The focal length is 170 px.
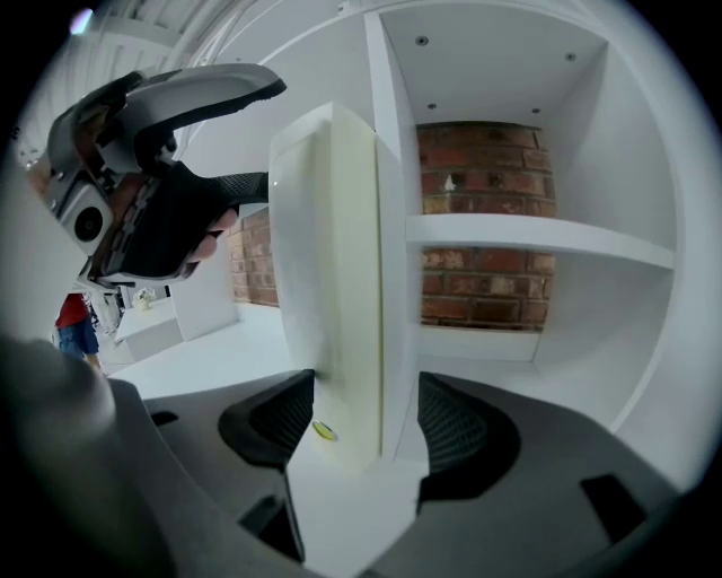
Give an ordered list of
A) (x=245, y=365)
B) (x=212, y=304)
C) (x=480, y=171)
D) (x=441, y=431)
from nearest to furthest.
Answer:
(x=441, y=431), (x=480, y=171), (x=245, y=365), (x=212, y=304)

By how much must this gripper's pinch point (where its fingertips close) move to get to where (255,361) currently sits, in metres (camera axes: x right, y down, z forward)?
(-0.251, 0.122, 0.240)

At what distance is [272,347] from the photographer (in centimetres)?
40.8

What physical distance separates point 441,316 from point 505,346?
0.158m

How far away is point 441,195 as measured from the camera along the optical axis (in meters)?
0.326

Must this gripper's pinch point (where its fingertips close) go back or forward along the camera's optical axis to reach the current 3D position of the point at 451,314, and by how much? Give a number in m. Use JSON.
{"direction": "forward", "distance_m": 0.263}

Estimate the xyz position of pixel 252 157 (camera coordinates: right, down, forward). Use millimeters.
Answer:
(-313, -363, 356)

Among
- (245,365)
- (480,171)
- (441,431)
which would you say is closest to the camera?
(441,431)

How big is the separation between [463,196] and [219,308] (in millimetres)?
844

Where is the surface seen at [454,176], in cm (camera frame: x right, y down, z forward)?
(19.3, -24.0, 30.6)

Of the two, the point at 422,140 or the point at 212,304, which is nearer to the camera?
the point at 422,140

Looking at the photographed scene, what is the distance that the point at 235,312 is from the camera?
1.906 feet

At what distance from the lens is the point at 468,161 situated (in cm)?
28.5

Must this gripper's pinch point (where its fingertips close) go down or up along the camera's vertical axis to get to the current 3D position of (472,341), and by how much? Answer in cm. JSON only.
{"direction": "down", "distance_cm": 6.1}

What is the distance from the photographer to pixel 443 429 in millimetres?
64

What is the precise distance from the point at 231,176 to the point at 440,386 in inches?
7.10

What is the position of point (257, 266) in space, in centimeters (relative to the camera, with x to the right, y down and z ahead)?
(-41.3, -8.1, 59.7)

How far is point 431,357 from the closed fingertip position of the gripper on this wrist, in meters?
0.310

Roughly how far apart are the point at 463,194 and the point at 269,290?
670 millimetres

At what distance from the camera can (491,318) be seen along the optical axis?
0.334 metres

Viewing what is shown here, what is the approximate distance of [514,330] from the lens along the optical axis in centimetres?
31.3

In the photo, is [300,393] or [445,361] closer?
[300,393]

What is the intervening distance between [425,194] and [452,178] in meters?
0.069

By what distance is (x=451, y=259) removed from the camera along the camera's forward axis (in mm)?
348

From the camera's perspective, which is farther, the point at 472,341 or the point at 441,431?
the point at 472,341

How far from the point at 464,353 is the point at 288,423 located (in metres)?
0.377

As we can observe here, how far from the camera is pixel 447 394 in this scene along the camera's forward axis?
6.5cm
